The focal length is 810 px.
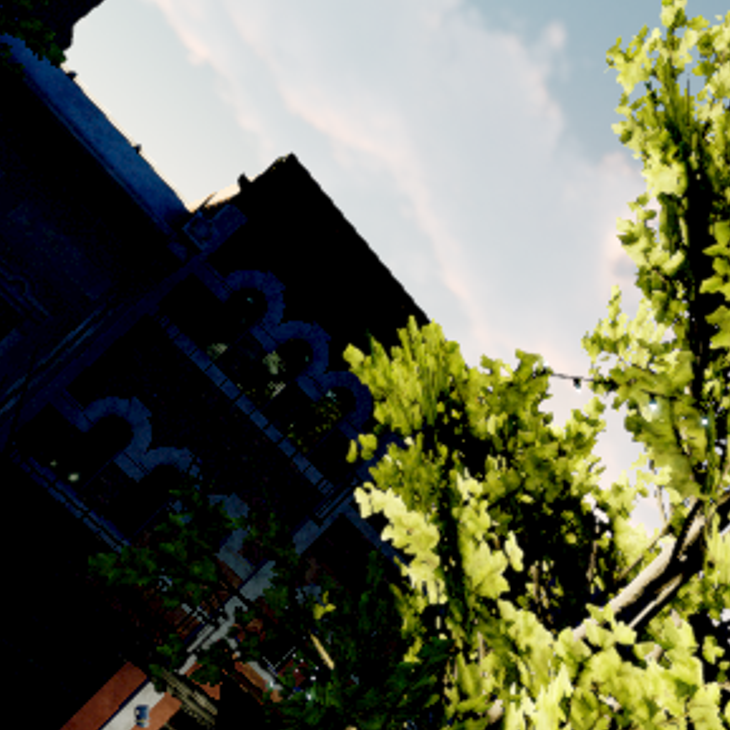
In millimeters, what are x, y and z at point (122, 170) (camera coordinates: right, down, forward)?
(-2675, -2140, 8944)

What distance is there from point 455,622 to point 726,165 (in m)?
4.84

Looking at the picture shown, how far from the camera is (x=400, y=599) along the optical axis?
7.36m

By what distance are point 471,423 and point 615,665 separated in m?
2.99

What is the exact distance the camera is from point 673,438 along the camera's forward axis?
6676 mm

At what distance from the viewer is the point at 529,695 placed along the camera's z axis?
20.0 feet

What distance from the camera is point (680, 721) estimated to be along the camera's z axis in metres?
5.09

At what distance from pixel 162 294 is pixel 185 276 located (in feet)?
1.23

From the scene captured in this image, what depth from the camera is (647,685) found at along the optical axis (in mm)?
5278

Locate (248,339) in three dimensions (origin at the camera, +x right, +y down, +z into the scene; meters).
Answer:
(-1.62, -0.35, 11.23)

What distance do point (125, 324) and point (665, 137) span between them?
6813 mm

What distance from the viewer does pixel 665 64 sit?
29.0 ft

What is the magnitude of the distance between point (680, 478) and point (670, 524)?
219 centimetres

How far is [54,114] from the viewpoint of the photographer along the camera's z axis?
27.8 ft

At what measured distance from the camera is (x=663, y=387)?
6.50 metres

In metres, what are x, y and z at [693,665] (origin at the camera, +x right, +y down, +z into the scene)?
(2.05, 1.88, 5.02)

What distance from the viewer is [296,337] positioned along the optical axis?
37.6ft

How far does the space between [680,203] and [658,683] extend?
504cm
